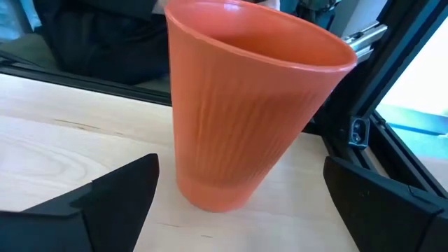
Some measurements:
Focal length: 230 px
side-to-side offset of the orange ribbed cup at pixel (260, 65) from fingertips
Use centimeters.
0.2 cm to the right
